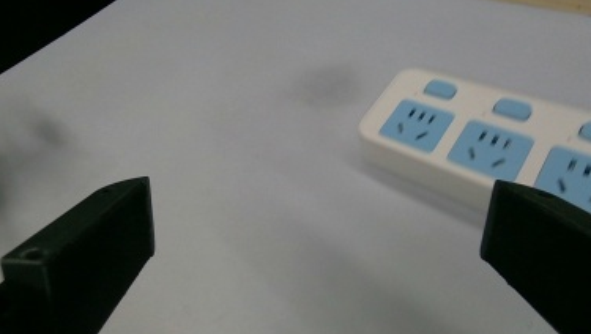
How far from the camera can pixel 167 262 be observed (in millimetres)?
225

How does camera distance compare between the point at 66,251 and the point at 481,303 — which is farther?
the point at 481,303

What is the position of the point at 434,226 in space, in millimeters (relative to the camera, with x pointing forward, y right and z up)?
(199, 79, -34)

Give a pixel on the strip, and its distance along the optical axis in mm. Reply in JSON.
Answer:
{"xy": [490, 141], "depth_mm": 191}

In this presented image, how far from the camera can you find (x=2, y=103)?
0.393 m

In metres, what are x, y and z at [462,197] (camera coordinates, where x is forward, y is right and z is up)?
(0.196, 0.094, -0.017)

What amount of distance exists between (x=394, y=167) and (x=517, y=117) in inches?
2.83

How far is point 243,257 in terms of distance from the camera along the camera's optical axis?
214 mm

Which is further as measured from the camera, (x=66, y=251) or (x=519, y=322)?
(x=519, y=322)

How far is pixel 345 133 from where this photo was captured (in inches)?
9.95

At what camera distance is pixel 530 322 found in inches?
6.45

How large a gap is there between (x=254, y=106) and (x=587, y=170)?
0.221 meters

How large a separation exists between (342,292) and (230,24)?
0.313 meters

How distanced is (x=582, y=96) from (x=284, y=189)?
204 mm

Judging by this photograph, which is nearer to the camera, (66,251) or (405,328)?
(66,251)

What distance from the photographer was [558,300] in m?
0.074

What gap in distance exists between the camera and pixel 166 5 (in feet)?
1.460

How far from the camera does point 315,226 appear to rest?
0.216m
